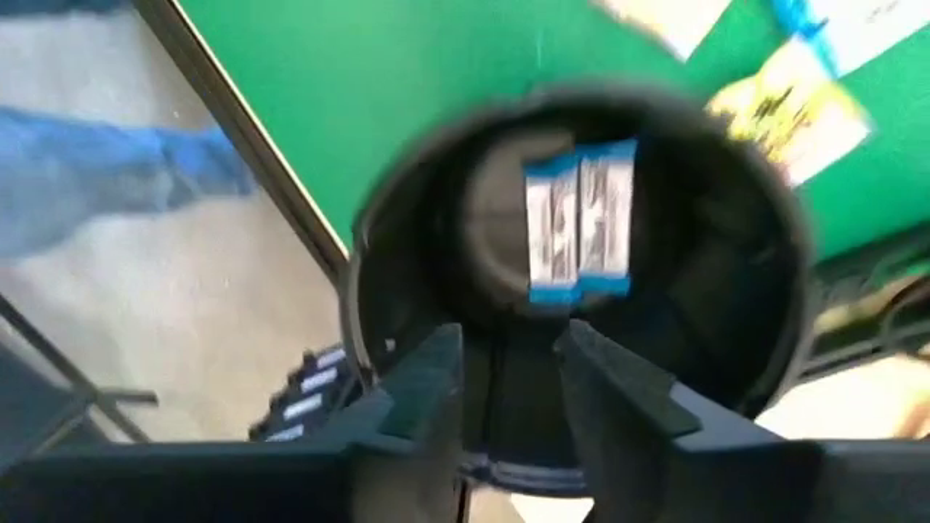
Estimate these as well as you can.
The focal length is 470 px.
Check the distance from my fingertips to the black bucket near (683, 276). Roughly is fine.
8 in
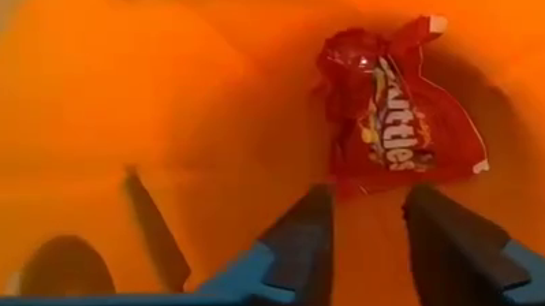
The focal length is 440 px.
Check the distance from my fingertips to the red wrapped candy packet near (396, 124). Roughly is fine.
3 in
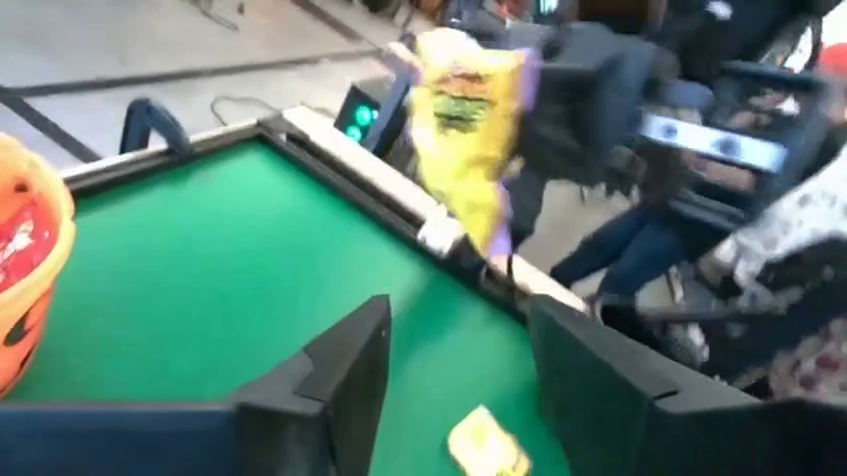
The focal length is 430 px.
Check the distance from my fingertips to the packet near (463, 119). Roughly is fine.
3 in
